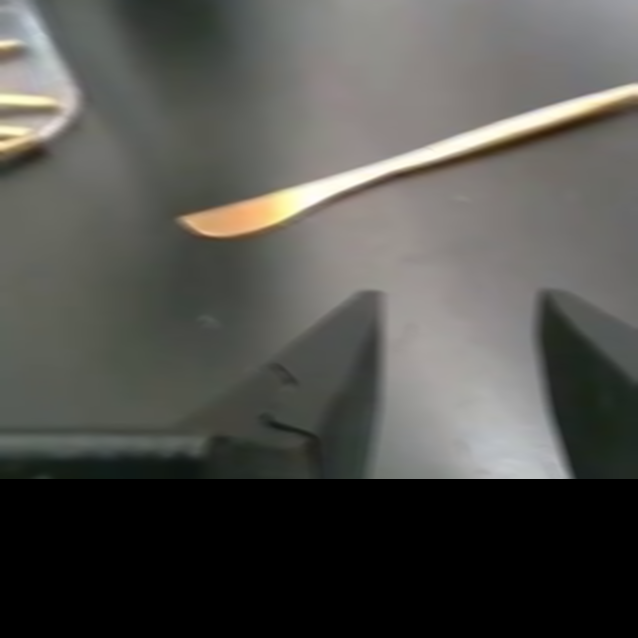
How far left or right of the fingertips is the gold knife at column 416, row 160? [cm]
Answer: Left: 0.6 centimeters.
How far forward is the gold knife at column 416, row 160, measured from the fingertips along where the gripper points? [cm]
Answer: Approximately 15.6 centimeters.
